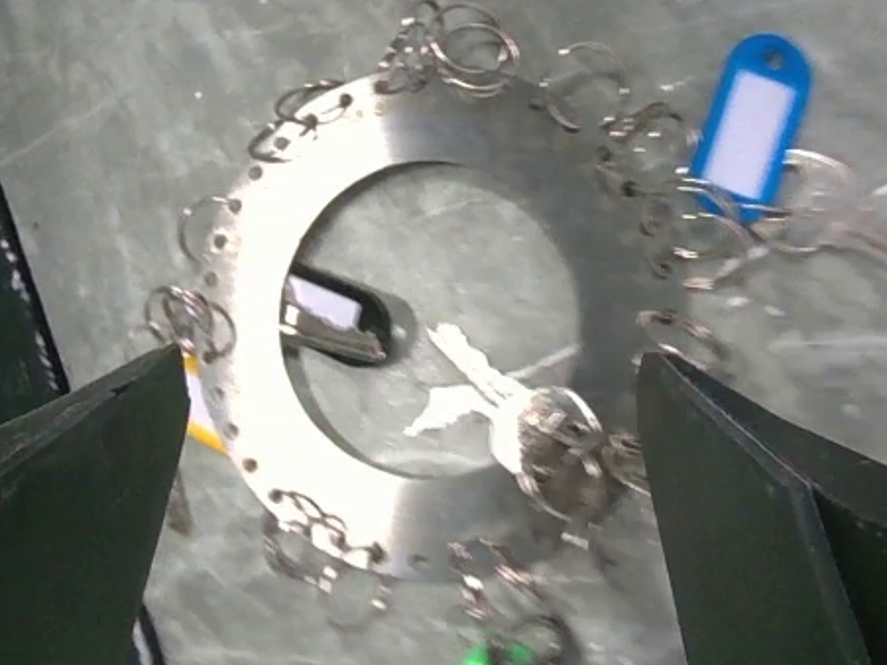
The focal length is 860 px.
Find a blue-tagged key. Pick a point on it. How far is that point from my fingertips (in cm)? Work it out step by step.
Where the fingertips would meet: at (413, 371), depth ≈ 14.9 cm
Blue-tagged key: at (758, 109), depth ≈ 21.2 cm
Ahead = object depth − fingertip depth = 21.2 − 14.9 = 6.3 cm
Right of the fingertips ≈ 8.3 cm
Down from the fingertips ≈ -5.7 cm
Distance = √(ahead² + right² + down²) = √(6.3² + 8.3² + (-5.7)²) = 11.9 cm
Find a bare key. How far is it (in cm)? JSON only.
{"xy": [832, 219], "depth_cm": 20.9}
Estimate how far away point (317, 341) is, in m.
0.246
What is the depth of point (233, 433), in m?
0.253
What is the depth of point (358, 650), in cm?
23.4
